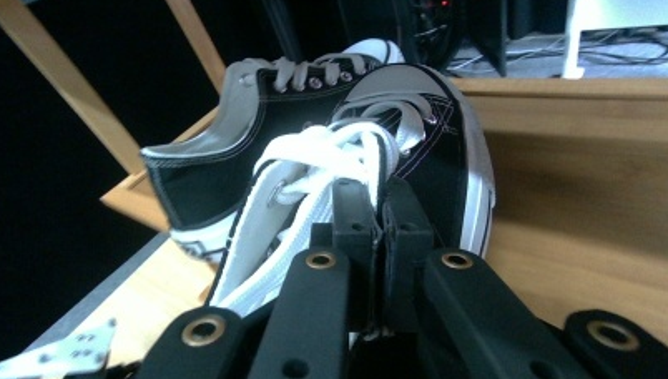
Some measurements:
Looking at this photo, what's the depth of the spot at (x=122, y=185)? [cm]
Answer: 35.3 cm
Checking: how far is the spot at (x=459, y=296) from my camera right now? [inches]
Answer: 2.4 in
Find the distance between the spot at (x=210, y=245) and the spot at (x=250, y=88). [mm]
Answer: 116 mm
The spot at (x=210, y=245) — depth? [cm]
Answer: 21.4 cm
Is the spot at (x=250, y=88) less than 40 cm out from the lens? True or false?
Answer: true
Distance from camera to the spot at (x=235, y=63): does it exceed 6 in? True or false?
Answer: true
